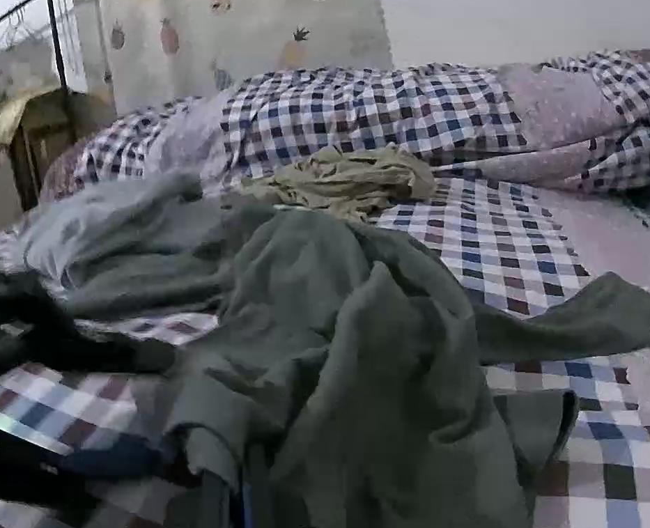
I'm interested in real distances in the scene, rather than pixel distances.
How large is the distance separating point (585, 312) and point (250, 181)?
2.221 ft

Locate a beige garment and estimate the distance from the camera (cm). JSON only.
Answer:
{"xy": [352, 183], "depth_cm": 71.2}

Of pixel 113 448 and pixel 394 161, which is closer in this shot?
pixel 113 448

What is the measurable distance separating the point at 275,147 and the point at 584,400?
2.664 feet

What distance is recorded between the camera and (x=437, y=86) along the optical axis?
0.876m

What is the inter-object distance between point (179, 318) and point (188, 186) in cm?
33.1

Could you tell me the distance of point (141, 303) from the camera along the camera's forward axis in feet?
1.374

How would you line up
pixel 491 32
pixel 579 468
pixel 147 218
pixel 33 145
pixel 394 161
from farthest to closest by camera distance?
1. pixel 33 145
2. pixel 491 32
3. pixel 394 161
4. pixel 147 218
5. pixel 579 468

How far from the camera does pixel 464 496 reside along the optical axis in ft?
0.486

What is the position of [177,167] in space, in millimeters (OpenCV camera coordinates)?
(-348, -246, 995)

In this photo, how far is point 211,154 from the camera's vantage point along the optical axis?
975 millimetres

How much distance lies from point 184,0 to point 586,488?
172.0 cm

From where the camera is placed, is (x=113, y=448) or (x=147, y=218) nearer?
(x=113, y=448)

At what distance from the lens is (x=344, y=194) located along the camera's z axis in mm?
724

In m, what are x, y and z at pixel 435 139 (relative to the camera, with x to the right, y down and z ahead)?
(0.234, -0.259, 0.845)

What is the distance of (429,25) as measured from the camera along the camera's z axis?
119.8 cm

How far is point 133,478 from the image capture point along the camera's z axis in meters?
0.198

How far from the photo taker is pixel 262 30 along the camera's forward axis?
1.337 m
